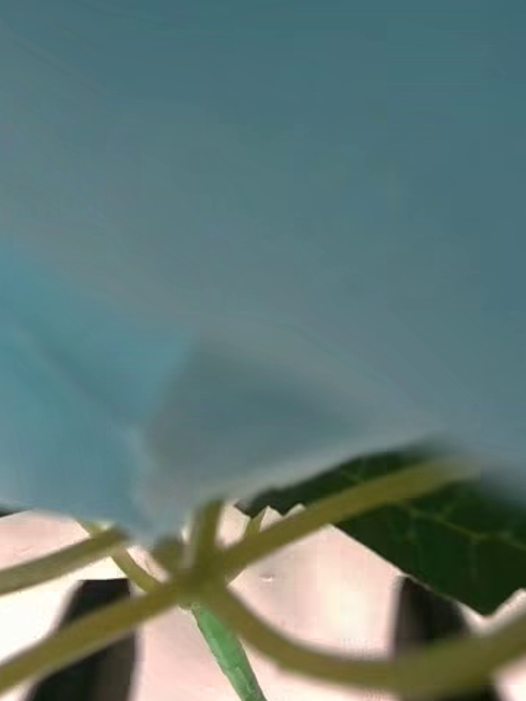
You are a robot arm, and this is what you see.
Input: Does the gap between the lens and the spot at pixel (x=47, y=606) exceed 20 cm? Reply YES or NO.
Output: NO.
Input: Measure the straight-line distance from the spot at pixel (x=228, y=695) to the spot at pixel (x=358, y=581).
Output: About 4.1 cm.
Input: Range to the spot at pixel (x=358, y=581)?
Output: The depth is 12.9 cm.
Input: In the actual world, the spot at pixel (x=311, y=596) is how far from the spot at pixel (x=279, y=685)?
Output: They're about 2.5 cm apart.
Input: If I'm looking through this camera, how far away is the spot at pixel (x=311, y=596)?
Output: Approximately 12.9 cm.
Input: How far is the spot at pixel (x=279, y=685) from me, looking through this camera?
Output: 13.6 cm or so.
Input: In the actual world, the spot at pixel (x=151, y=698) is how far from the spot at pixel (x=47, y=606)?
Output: It comes to 3.3 cm.
